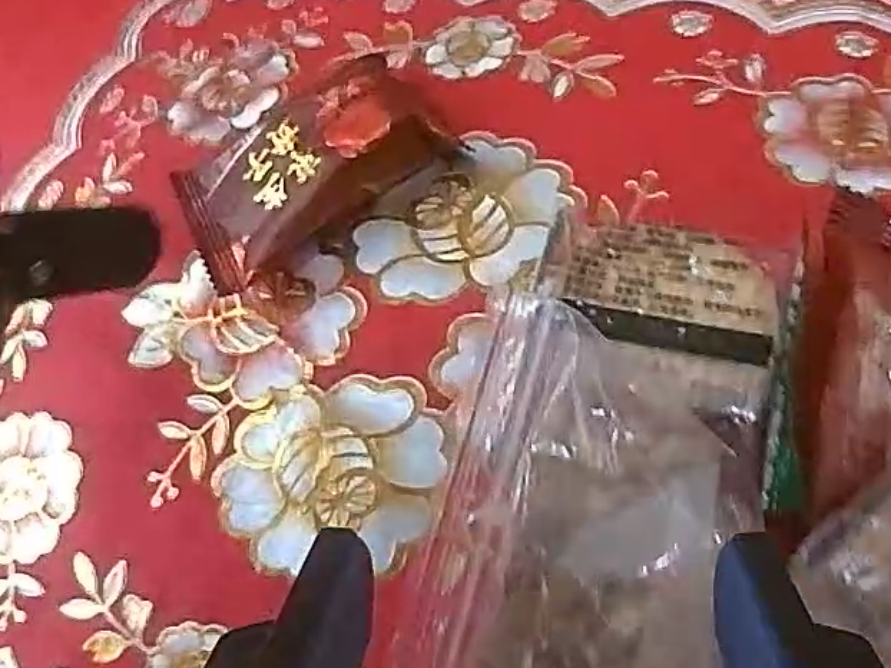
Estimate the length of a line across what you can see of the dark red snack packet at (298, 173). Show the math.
Physical span ≈ 7.6 cm
Edge pixels: (195, 241), (422, 94)
Span in the image = sqrt((422 - 195)^2 + (241 - 94)^2) = 270 px
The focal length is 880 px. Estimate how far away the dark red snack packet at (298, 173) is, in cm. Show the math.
Depth = focal length * physical span / span in the image = 880 * 7.6 / 270 = 24.8 cm
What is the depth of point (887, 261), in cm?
16.8
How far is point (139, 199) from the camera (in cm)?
26.7
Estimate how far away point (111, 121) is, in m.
0.292
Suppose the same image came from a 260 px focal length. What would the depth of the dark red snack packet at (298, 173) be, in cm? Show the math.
Depth = focal length * physical span / span in the image = 260 * 7.6 / 270 = 7.3 cm
